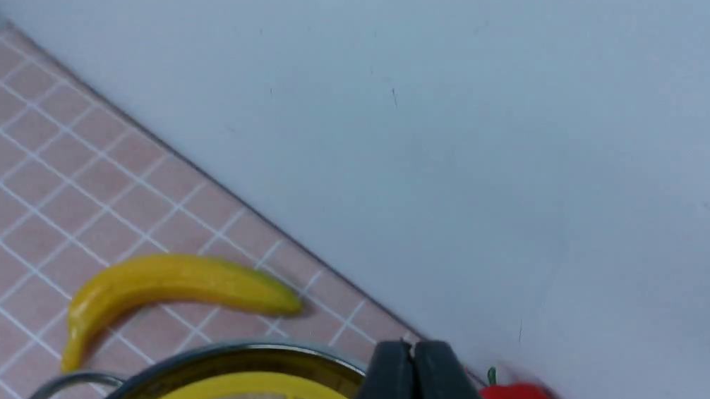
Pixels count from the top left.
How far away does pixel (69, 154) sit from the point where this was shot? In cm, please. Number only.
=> 65.4
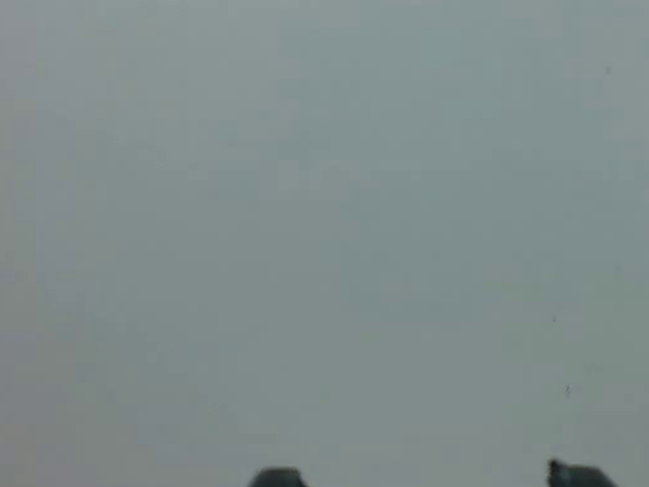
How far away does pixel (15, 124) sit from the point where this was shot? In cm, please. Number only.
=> 61.9
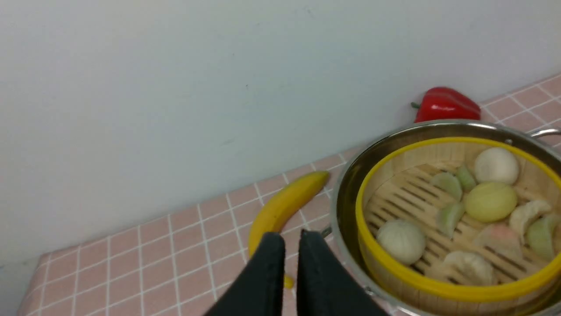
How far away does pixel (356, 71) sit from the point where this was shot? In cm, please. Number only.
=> 54.5
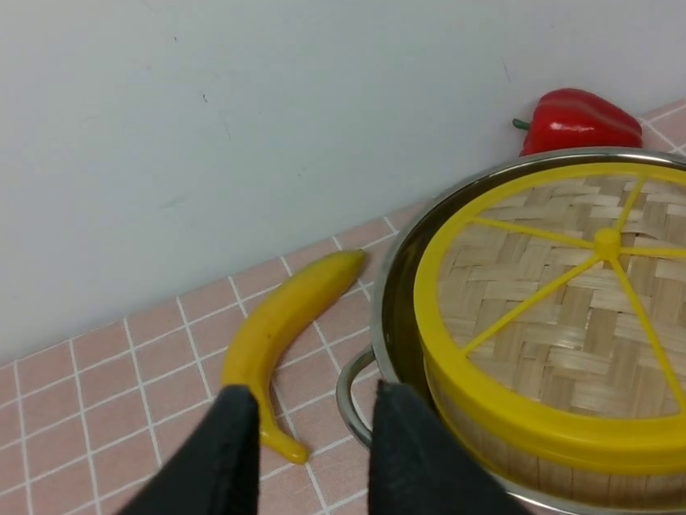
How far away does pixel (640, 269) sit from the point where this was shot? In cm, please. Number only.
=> 41.7
